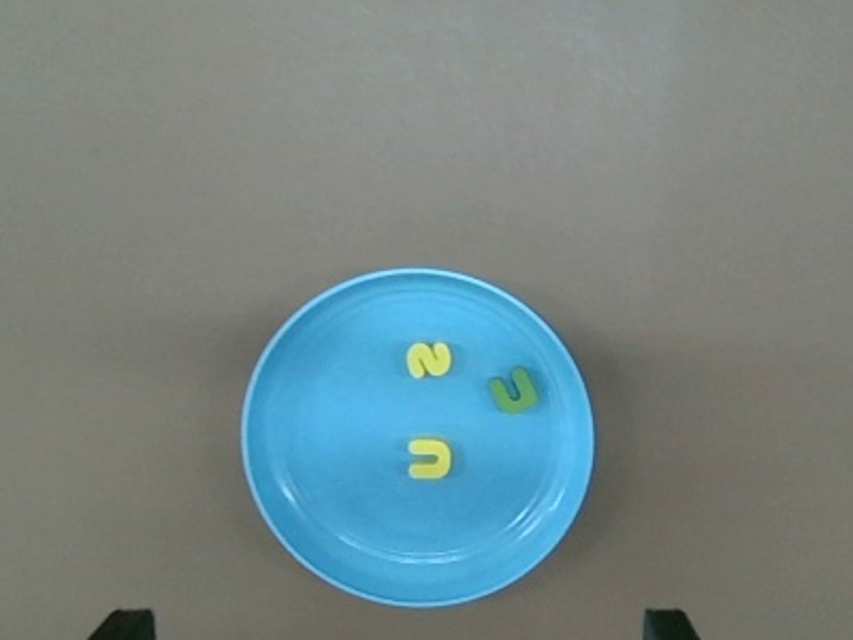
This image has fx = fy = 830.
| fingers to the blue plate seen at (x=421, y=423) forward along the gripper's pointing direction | 31.6 cm |
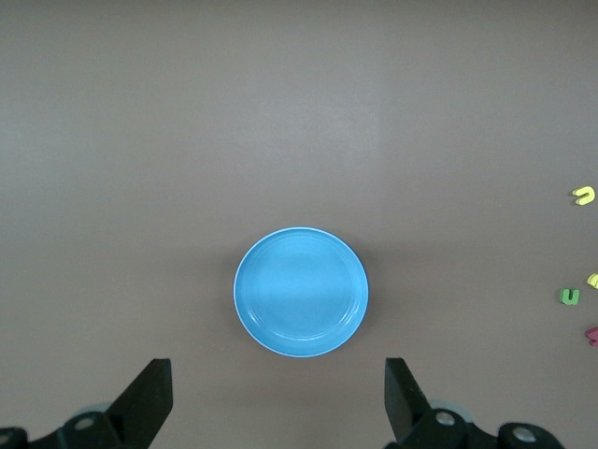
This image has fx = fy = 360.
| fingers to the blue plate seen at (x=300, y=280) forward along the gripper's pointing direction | 38.1 cm |
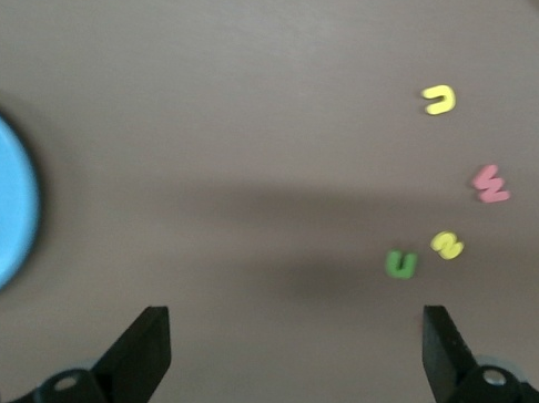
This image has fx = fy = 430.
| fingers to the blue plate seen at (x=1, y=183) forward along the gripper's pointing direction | 18.6 cm |
